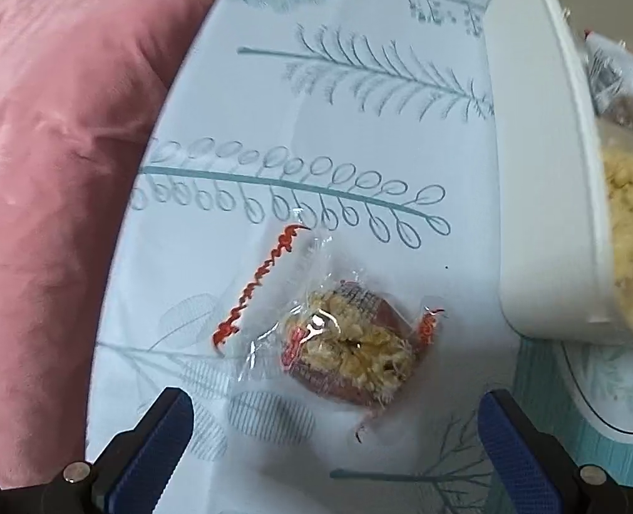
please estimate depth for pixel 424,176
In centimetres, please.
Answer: 19.2cm
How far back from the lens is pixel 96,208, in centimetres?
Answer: 35.1cm
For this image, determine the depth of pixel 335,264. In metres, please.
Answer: 0.179m
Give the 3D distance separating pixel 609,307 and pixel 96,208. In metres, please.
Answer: 0.414m
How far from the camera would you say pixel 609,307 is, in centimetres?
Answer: 9.3cm
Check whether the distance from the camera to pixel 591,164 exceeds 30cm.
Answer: No
